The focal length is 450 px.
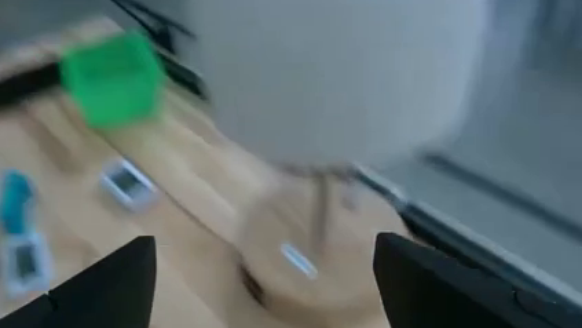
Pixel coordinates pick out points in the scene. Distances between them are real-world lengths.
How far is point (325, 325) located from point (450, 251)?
131mm

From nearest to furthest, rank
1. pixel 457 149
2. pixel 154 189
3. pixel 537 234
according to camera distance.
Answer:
1. pixel 154 189
2. pixel 537 234
3. pixel 457 149

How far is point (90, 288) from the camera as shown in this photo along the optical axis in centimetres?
7.1

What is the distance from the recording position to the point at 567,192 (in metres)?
1.746

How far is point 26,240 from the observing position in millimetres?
386

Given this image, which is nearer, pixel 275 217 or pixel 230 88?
pixel 230 88

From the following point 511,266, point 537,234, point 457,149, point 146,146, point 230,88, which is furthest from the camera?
point 457,149

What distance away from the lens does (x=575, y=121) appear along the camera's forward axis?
2086 millimetres

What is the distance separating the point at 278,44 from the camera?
19.7 cm

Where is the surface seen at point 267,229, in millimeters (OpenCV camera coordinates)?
(-21, 56, 381)

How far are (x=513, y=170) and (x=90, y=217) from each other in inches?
69.08

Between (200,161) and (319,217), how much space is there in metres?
0.192

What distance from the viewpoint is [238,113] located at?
232 mm

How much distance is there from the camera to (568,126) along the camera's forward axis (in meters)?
2.060

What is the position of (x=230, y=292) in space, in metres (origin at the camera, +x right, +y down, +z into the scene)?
(-0.052, 0.109, 0.370)

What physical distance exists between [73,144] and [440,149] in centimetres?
164.9

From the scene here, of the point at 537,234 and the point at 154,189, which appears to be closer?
the point at 154,189

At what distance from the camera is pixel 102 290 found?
0.071 metres

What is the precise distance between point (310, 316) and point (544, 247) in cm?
145.7

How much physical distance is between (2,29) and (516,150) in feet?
9.874

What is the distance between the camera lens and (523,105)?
7.147 ft

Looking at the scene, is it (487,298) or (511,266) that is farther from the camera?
(511,266)

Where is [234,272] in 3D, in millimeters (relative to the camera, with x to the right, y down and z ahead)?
(-50, 95, 386)
